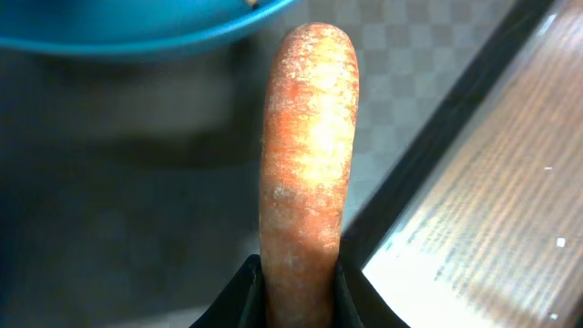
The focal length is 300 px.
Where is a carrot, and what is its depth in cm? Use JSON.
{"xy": [312, 89], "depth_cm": 7.5}
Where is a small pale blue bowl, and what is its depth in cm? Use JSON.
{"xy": [107, 30], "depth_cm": 11.9}
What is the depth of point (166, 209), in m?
0.125
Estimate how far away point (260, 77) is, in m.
0.134
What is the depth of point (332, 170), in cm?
7.9
